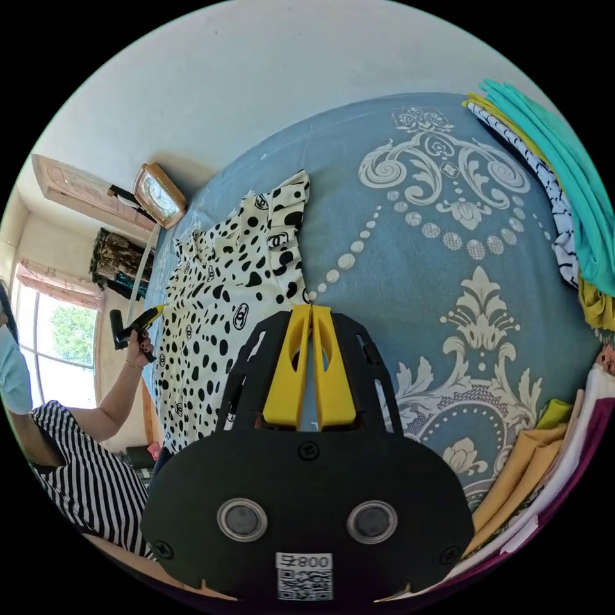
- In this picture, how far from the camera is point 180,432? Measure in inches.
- About 14.2 in from the camera.
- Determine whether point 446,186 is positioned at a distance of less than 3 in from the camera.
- Nope
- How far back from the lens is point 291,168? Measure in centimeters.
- Its depth is about 32.8 cm.
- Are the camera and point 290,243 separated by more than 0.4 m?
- Nope
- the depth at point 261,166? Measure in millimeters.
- About 406 mm.
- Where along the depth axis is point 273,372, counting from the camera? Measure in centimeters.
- 7.5 cm, roughly.
